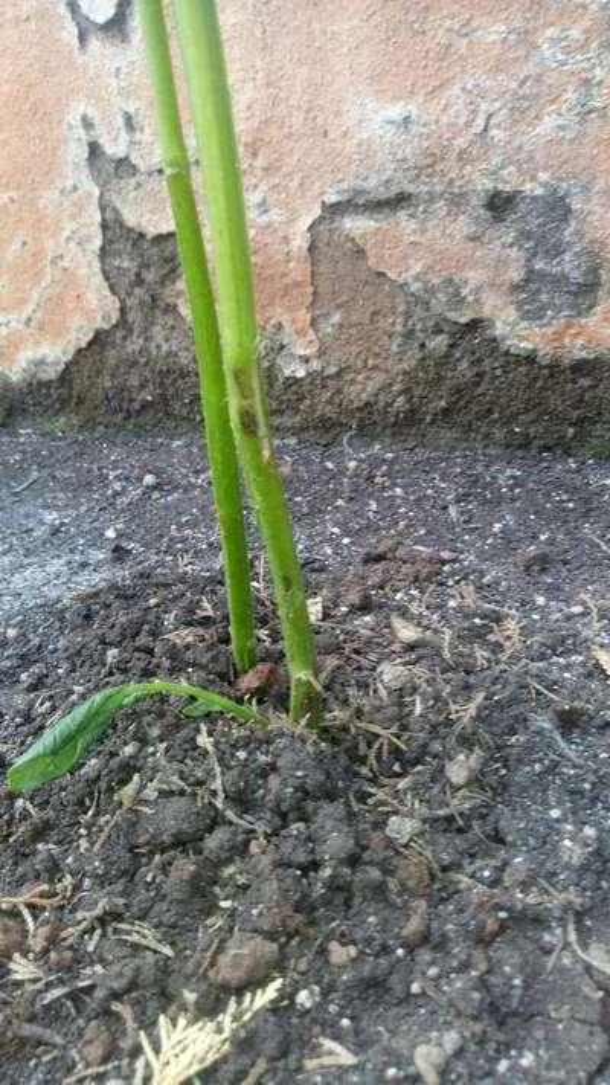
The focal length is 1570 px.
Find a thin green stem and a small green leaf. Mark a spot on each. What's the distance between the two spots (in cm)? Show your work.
Thin green stem: at (202, 696), depth ≈ 46.7 cm
Small green leaf: at (93, 725), depth ≈ 45.5 cm
Gap in the image plane ≈ 3.1 cm
Depth gap = 46.7 − 45.5 = 1.2 cm
Total distance = √(gap in the image plane² + depth gap²) = √(3.1² + 1.2²) = 3.3 cm
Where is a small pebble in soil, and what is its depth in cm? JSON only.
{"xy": [244, 962], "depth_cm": 42.8}
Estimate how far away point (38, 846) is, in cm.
47.5
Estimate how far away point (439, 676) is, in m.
0.524
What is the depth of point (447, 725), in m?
0.502
